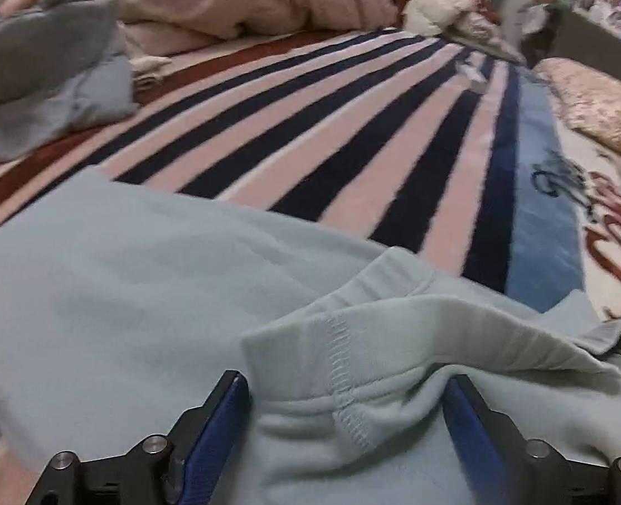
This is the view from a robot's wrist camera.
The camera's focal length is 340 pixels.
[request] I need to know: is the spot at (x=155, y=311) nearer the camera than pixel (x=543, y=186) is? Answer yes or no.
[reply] Yes
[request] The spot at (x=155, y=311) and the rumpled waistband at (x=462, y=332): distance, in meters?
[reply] About 0.128 m
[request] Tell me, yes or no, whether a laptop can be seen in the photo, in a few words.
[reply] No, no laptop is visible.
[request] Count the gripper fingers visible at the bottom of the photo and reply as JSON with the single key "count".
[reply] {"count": 2}
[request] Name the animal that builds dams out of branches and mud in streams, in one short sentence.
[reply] Beavers build dams out of branches and mud.
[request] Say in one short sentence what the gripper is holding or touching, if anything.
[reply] The gripper's fingers are at a pale grey-blue piece of fabric with a stitched band.
